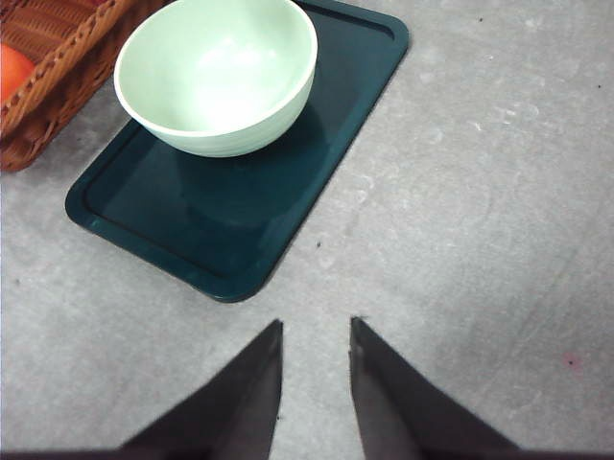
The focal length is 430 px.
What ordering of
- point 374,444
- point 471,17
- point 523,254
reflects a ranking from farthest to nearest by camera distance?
point 471,17 → point 523,254 → point 374,444

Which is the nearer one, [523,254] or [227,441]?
[227,441]

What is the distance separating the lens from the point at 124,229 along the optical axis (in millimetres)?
297

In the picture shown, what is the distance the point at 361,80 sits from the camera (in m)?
0.339

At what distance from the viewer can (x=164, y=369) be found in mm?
259

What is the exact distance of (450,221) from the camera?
0.283 m

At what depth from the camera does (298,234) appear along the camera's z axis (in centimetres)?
29.0

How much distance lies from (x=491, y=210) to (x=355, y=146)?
0.104 m

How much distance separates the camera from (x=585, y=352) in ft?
0.792

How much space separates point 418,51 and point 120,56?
22.3 cm

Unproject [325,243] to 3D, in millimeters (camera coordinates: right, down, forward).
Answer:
(7, 10, 285)

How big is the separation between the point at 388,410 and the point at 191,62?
30.8 cm

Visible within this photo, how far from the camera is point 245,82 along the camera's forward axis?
0.333 metres

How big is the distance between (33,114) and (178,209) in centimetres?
12.5

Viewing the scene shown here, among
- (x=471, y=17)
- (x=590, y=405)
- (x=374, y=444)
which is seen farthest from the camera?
(x=471, y=17)

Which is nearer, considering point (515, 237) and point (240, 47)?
point (515, 237)

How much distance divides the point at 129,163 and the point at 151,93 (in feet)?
0.187

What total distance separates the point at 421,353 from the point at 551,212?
12.5cm

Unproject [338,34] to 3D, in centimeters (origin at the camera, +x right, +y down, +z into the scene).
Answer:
(1.9, -16.3, 36.4)

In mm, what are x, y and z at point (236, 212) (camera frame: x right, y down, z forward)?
(-54, -11, 297)

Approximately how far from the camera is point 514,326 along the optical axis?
25.1 centimetres

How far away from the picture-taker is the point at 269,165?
0.312 meters
